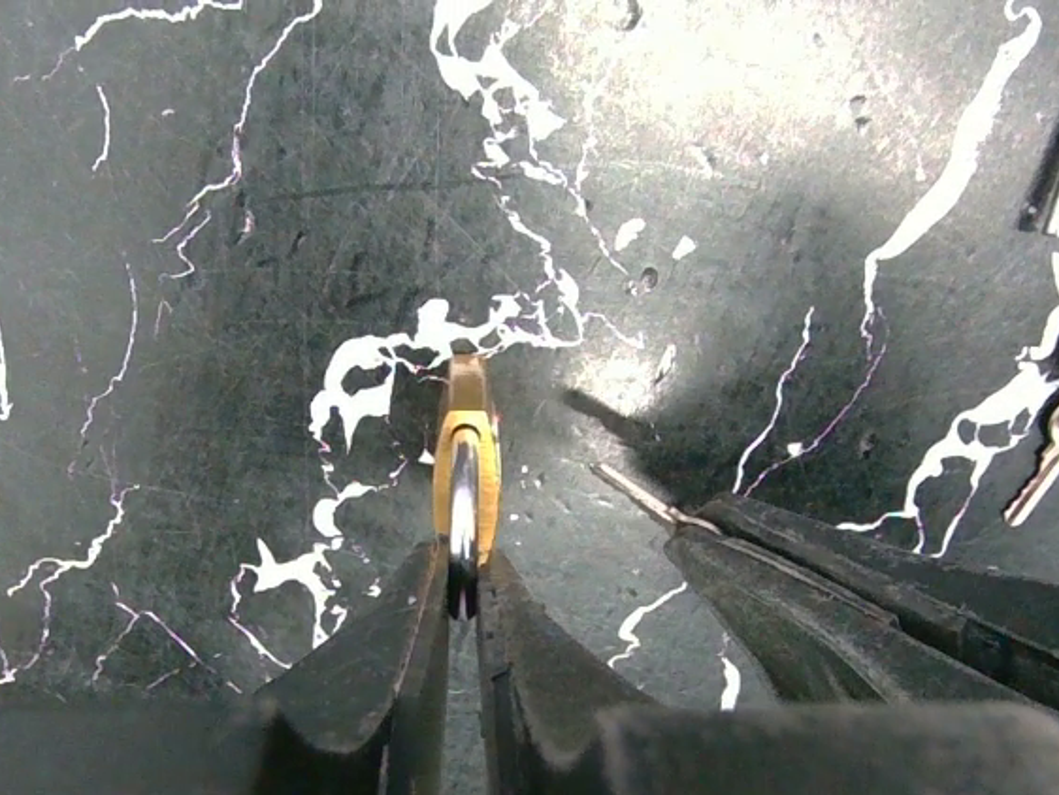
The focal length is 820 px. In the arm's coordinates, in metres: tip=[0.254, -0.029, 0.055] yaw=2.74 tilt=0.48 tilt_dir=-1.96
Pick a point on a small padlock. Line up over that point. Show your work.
Small padlock: at (464, 462)
Where the gripper would land: (460, 556)
Offset right in the picture ≈ 0.001 m
Offset up in the picture ≈ 0.017 m
Picture right, in the arm's axes = (cos(yaw), sin(yaw)) = (cos(2.74), sin(2.74)) = (-0.920, 0.391)
Picture up, in the arm's axes = (-sin(yaw), cos(yaw)) = (-0.391, -0.920)
Move = offset right · picture right + offset up · picture up = 0.001 · (-0.920, 0.391) + 0.017 · (-0.391, -0.920) = (-0.008, -0.015) m
Target = tip + move = (0.254, -0.029) + (-0.008, -0.015) = (0.246, -0.044) m
Length of the move = √((-0.008)² + (-0.015)²) = 0.017 m
Already lined up (within 0.02 m)? 0.017 < 0.02, so yes
